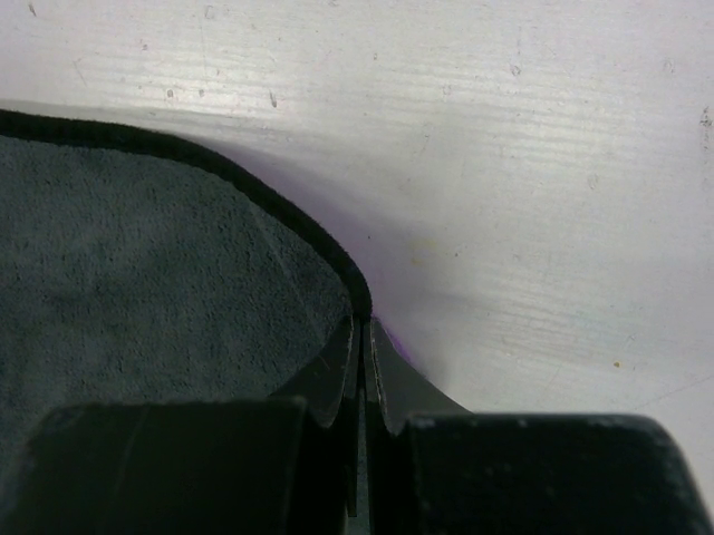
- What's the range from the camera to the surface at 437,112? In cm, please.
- 16.0 centimeters.
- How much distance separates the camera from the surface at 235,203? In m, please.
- 0.183 meters.
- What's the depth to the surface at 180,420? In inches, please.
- 1.3 inches.
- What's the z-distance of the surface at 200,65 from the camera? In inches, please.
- 6.7 inches.
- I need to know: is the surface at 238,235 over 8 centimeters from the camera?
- Yep.
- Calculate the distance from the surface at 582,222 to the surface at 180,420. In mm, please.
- 163 millimeters.
